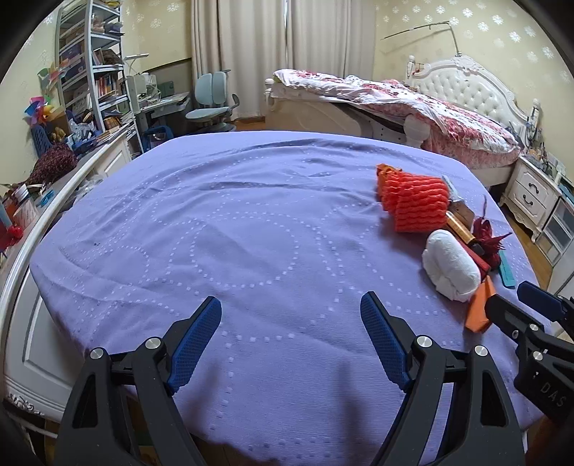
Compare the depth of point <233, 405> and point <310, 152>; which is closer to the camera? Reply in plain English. That's point <233, 405>.
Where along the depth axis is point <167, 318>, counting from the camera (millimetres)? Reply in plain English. It's about 142 millimeters away.
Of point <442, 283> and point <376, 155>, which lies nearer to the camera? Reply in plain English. Point <442, 283>.
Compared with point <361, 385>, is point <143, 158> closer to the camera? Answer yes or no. No.
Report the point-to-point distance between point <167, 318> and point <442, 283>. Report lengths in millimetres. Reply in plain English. Looks like 221 millimeters.
